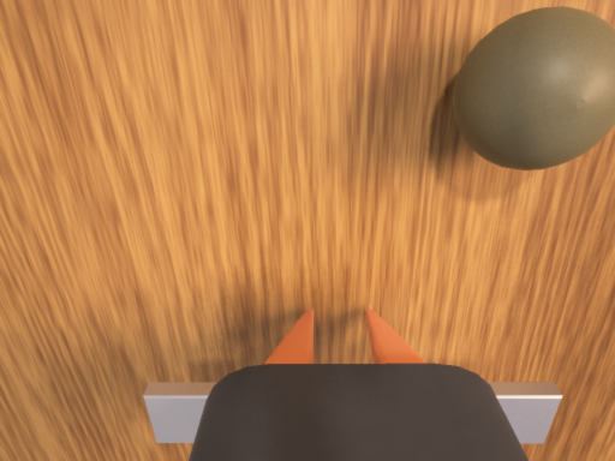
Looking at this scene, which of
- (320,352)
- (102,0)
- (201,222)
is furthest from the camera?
(320,352)

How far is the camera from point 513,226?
15.1 centimetres

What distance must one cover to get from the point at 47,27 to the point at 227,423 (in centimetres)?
13.2

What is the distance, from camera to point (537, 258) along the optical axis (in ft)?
0.52

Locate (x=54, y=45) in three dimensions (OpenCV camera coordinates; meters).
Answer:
(-0.082, -0.060, 0.126)

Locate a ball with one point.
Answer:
(538, 89)

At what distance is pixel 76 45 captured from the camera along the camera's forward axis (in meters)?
0.13

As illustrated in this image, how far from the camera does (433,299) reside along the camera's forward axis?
0.545ft

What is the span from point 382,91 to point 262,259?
0.257 feet

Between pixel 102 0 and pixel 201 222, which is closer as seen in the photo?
pixel 102 0

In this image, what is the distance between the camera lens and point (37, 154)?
0.14 m

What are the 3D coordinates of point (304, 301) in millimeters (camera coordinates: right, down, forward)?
(-1, 31, 168)

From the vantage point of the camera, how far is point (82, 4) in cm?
12.1

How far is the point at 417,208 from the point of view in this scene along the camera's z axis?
0.15m

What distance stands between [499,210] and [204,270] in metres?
0.12

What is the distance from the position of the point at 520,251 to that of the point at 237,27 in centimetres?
13.4

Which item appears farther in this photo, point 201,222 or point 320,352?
point 320,352

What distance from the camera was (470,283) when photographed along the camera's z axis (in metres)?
0.16
